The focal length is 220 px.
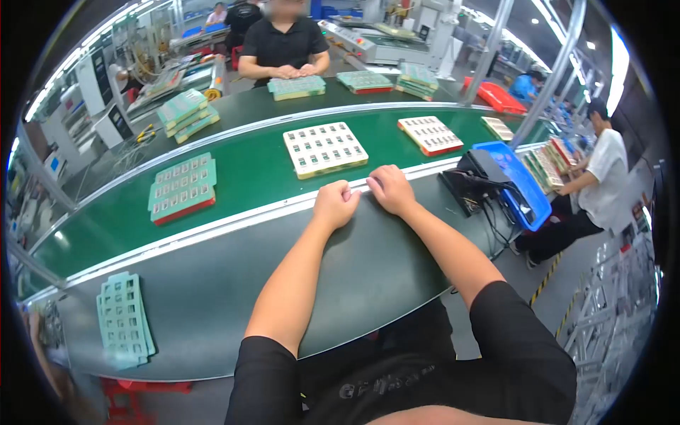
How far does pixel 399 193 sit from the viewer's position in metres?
0.46

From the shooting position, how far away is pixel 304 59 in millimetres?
975

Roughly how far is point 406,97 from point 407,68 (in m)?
0.17

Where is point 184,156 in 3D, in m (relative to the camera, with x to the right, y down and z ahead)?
(-0.457, -0.177, 0.524)

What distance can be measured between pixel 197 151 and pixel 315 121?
405 millimetres

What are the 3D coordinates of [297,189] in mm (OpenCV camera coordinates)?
(-98, -67, 549)

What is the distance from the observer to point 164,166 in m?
0.49

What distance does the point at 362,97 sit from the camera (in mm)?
782

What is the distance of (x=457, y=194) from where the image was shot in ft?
1.83

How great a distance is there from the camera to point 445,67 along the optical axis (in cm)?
97.8

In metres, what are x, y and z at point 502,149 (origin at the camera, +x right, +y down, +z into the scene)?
(0.711, -0.280, 0.693)

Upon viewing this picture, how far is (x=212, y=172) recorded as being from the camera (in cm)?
50.5

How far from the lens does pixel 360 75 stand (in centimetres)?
81.4

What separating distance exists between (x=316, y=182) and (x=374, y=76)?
2.075 feet

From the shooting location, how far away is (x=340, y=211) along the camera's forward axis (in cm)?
41.4
